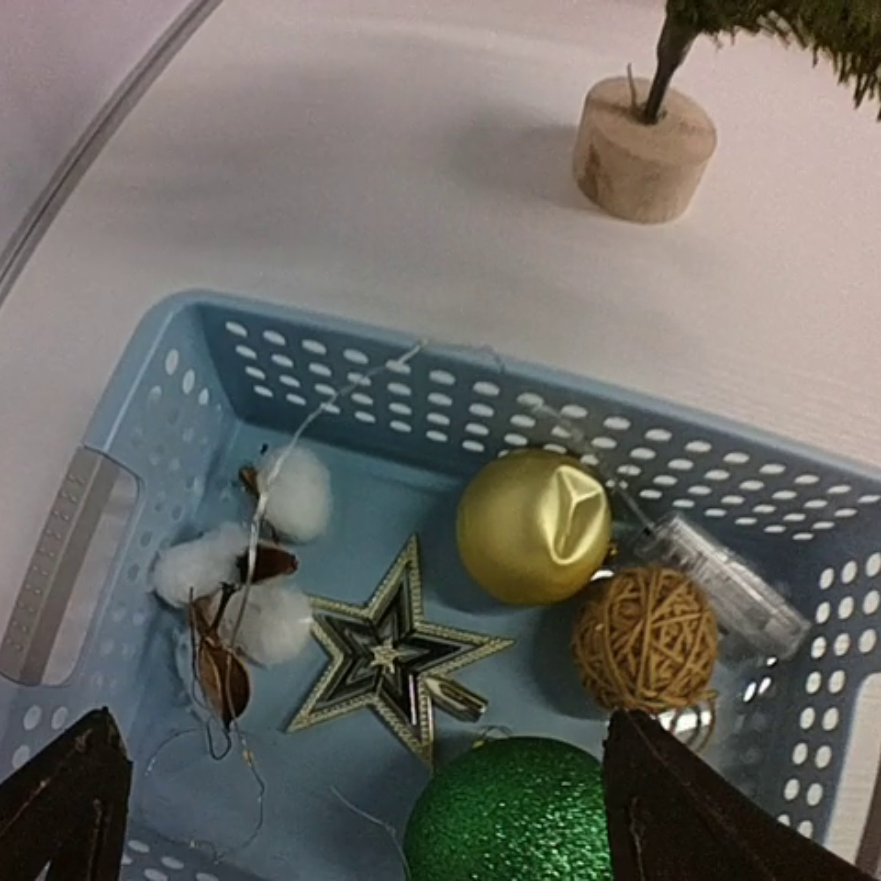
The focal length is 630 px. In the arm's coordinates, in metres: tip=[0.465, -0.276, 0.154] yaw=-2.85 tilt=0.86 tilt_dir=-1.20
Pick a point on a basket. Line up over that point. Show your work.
Basket: at (351, 358)
Going straight down, the gripper lands at: (404, 717)
Offset right in the image ≈ -0.013 m
Offset up in the image ≈ 0.118 m
Image right, in the arm's axes = (cos(yaw), sin(yaw)) = (cos(-2.85), sin(-2.85)) = (-0.958, -0.287)
Image up, in the arm's axes = (-sin(yaw), cos(yaw)) = (0.287, -0.958)
Move = offset right · image right + offset up · image up = -0.013 · (-0.958, -0.287) + 0.118 · (0.287, -0.958) = (0.046, -0.109) m
New position = tip + move = (0.465, -0.276) + (0.046, -0.109) = (0.511, -0.385) m
Distance to move = √(0.046² + (-0.109)²) = 0.118 m
Lined up before the move (within 0.02 m)? 0.118 ≥ 0.02, so no
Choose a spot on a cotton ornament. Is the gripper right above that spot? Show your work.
Cotton ornament: at (241, 579)
Going straight down, the gripper lands at: (404, 717)
Offset right in the image ≈ -0.060 m
Offset up in the image ≈ 0.053 m
Image right, in the arm's axes = (cos(yaw), sin(yaw)) = (cos(-2.85), sin(-2.85)) = (-0.958, -0.287)
Image up, in the arm's axes = (-sin(yaw), cos(yaw)) = (0.287, -0.958)
Move = offset right · image right + offset up · image up = -0.060 · (-0.958, -0.287) + 0.053 · (0.287, -0.958) = (0.073, -0.034) m
New position = tip + move = (0.465, -0.276) + (0.073, -0.034) = (0.538, -0.310) m
Distance to move = √(0.073² + (-0.034)²) = 0.081 m
Lined up (within 0.02 m)? 0.081 ≥ 0.02, so no
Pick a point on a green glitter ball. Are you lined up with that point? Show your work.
Green glitter ball: at (512, 812)
Going straight down, the gripper lands at: (404, 717)
Offset right in the image ≈ 0.034 m
Offset up in the image ≈ -0.028 m
Image right, in the arm's axes = (cos(yaw), sin(yaw)) = (cos(-2.85), sin(-2.85)) = (-0.958, -0.287)
Image up, in the arm's axes = (-sin(yaw), cos(yaw)) = (0.287, -0.958)
Move = offset right · image right + offset up · image up = 0.034 · (-0.958, -0.287) + (-0.028) · (0.287, -0.958) = (-0.041, 0.017) m
New position = tip + move = (0.465, -0.276) + (-0.041, 0.017) = (0.424, -0.259) m
Distance to move = √((-0.041)² + 0.017²) = 0.044 m
Lined up (within 0.02 m)? 0.044 ≥ 0.02, so no
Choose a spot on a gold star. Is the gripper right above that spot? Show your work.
Gold star: at (391, 652)
Going straight down, the gripper lands at: (404, 717)
Offset right in the image ≈ -0.005 m
Offset up in the image ≈ 0.026 m
Image right, in the arm's axes = (cos(yaw), sin(yaw)) = (cos(-2.85), sin(-2.85)) = (-0.958, -0.287)
Image up, in the arm's axes = (-sin(yaw), cos(yaw)) = (0.287, -0.958)
Move = offset right · image right + offset up · image up = -0.005 · (-0.958, -0.287) + 0.026 · (0.287, -0.958) = (0.012, -0.023) m
New position = tip + move = (0.465, -0.276) + (0.012, -0.023) = (0.477, -0.299) m
Distance to move = √(0.012² + (-0.023)²) = 0.026 m
Lined up (within 0.02 m)? 0.026 ≥ 0.02, so no
